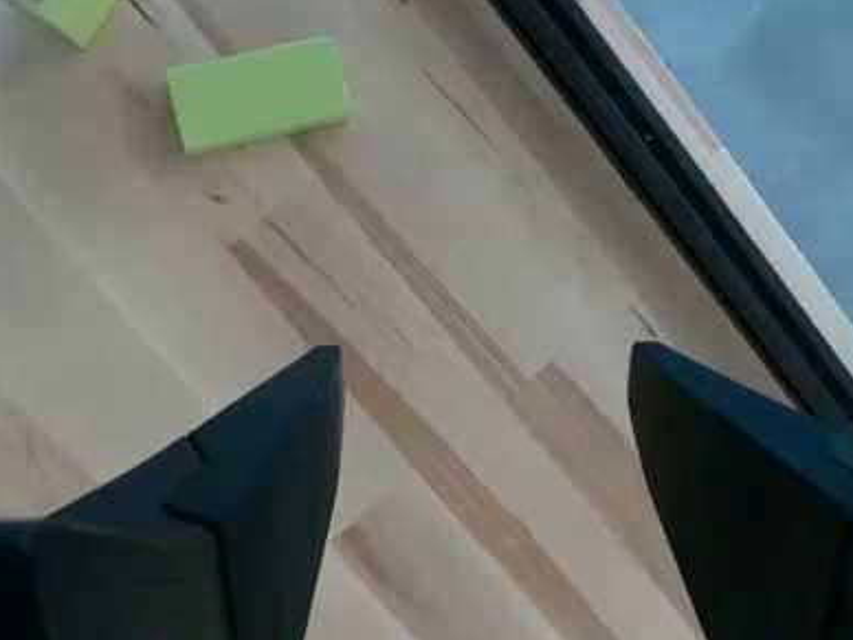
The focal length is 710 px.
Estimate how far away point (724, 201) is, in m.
0.287
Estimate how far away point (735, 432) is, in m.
0.075
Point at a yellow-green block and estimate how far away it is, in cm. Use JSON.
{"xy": [269, 93], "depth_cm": 25.4}
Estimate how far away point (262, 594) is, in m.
0.071
